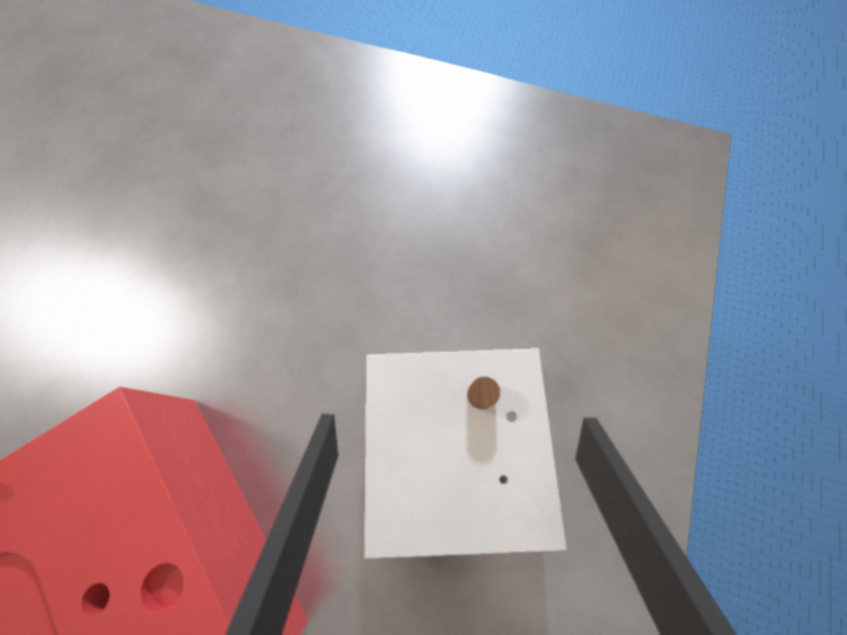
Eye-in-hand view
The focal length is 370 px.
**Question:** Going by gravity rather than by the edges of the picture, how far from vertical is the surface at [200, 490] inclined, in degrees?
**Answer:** 0

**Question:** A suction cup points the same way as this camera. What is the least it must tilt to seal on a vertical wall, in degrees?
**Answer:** 72

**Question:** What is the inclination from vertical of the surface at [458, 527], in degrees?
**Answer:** 90

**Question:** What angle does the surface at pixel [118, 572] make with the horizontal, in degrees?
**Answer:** 0

